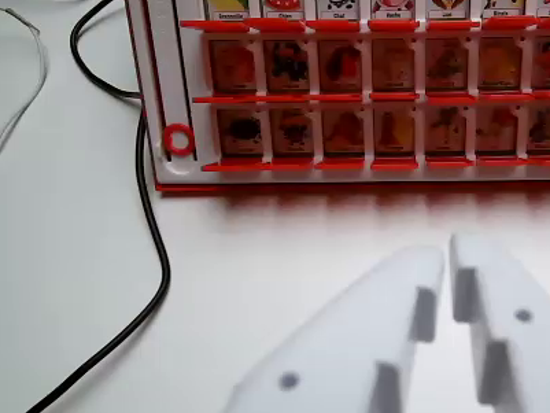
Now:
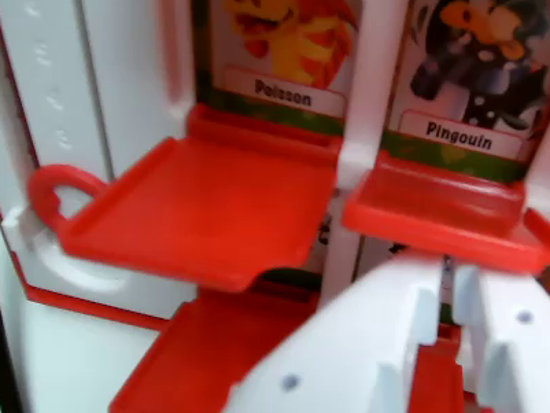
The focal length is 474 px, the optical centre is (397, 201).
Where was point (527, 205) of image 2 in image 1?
[310, 95]
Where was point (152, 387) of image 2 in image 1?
[212, 167]
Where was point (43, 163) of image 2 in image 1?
[167, 125]
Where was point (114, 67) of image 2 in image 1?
[192, 83]
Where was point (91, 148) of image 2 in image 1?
[184, 115]
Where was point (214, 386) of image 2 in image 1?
[231, 167]
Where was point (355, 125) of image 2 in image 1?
[259, 85]
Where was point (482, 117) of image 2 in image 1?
[294, 77]
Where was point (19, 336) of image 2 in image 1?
[151, 210]
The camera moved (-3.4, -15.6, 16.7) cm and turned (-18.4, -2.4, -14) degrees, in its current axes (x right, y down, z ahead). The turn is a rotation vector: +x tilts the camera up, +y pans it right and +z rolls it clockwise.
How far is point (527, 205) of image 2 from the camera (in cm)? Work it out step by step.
Same point in image 1: (310, 95)
Lens distortion: small
With the camera's turn undone = (310, 95) rotated by (18.4, 2.4, 14) degrees = (372, -100)
Disparity in y = -100 − 205 = -305 px
Pixels from centre = -100 − 201 = -301 px
Depth = (focal length × move down − pixels from centre × move ahead) / disparity = (474 × (-15.6) − (-301) × 16.7) / (-305) = (-7394.4 − (-5026.7)) / (-305) = -2367.7 / (-305) = 7.8 cm
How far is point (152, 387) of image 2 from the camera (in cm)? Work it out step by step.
Same point in image 1: (212, 167)
Lens distortion: small
With the camera's turn undone = (212, 167) rotated by (18.4, 2.4, 14) degrees = (252, -39)
Disparity in y = -39 − 387 = -426 px
Pixels from centre = -39 − 201 = -240 px
Depth = (focal length × move down − pixels from centre × move ahead) / disparity = (474 × (-15.6) − (-240) × 16.7) / (-426) = (-7394.4 − (-4008)) / (-426) = -3386.4 / (-426) = 7.9 cm
